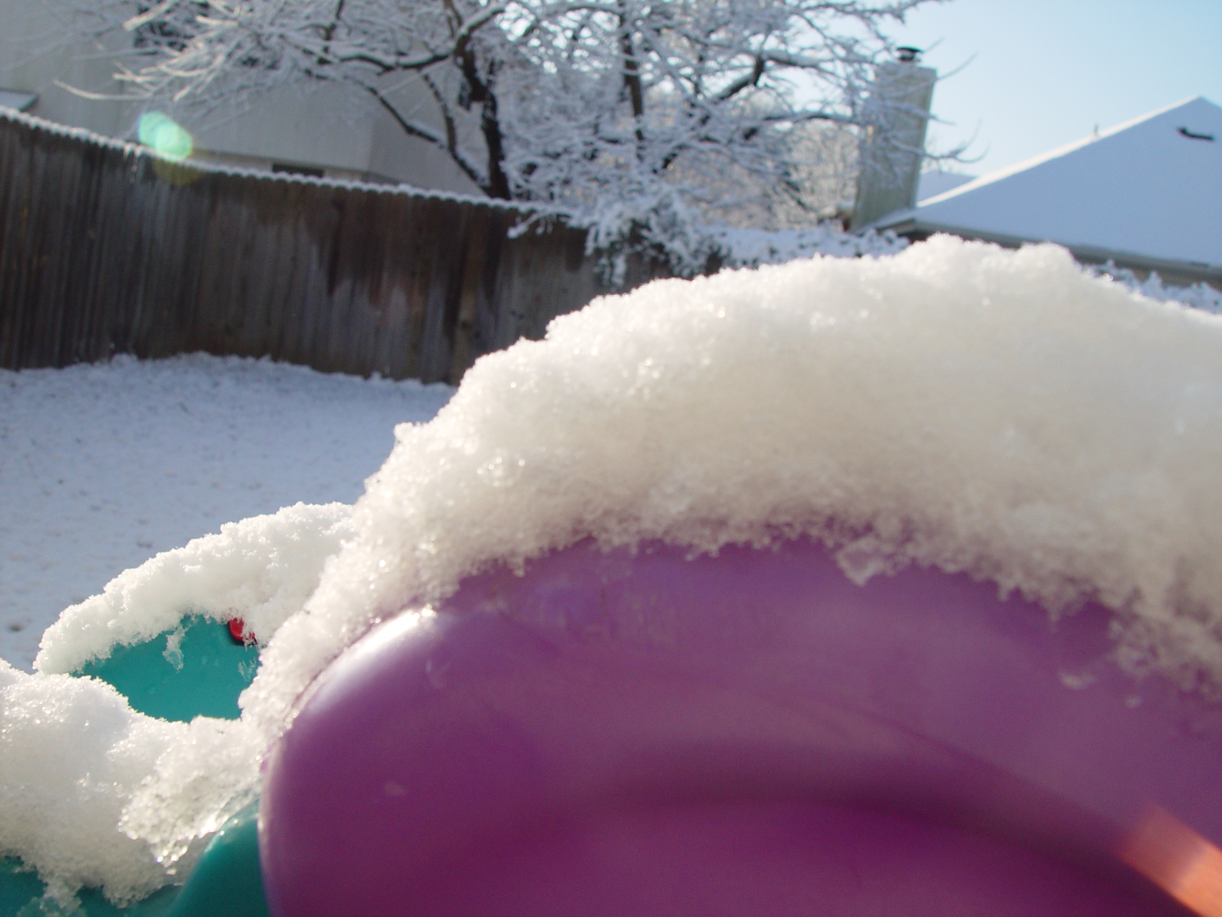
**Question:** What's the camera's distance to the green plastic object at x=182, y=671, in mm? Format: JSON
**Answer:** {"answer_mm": 862}

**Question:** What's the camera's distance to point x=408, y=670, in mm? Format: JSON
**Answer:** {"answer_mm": 552}

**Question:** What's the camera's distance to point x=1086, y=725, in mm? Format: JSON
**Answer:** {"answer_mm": 497}

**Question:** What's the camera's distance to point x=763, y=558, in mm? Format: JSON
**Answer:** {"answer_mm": 533}

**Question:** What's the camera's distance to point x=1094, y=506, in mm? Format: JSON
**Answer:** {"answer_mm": 510}

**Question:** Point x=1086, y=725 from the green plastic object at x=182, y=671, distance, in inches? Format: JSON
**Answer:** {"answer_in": 23.3}

